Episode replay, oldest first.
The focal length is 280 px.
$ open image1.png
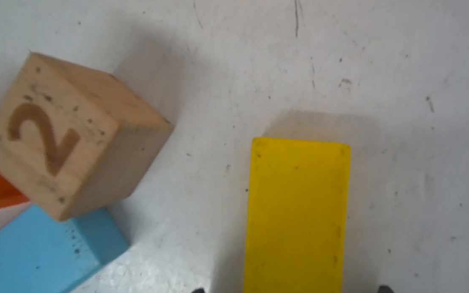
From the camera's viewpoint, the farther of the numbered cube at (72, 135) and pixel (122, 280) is pixel (122, 280).
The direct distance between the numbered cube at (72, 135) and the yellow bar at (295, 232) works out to 2.5 inches.
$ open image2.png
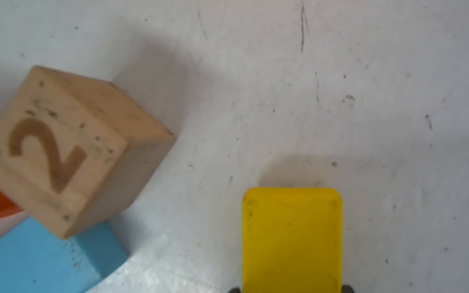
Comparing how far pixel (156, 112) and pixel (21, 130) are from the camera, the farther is pixel (156, 112).
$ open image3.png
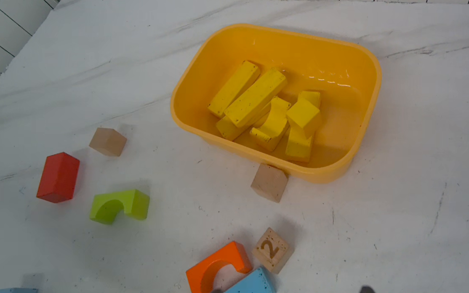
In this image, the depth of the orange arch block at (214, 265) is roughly 12.5 inches.
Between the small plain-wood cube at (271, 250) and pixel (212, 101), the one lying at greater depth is pixel (212, 101).
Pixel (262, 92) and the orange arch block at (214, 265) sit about 8.0 inches from each other.
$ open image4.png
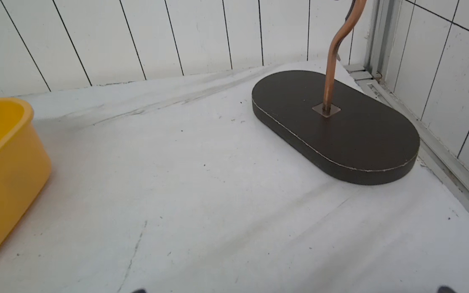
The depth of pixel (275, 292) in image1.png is 3.3 inches.
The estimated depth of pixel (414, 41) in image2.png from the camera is 3.4 inches.
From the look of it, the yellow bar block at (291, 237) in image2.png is 3.3 inches from the camera.
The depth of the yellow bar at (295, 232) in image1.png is 3.2 inches.
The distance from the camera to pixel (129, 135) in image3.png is 18.7 inches.
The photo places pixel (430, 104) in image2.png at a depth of 3.4 inches.
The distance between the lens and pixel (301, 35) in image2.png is 3.7 inches.
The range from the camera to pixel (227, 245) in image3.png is 12.2 inches.
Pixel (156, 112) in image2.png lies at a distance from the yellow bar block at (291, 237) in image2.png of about 2.4 inches.
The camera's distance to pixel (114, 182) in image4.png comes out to 12.0 inches.
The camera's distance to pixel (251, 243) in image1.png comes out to 3.4 inches.
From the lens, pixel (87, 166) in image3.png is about 18.9 inches away.
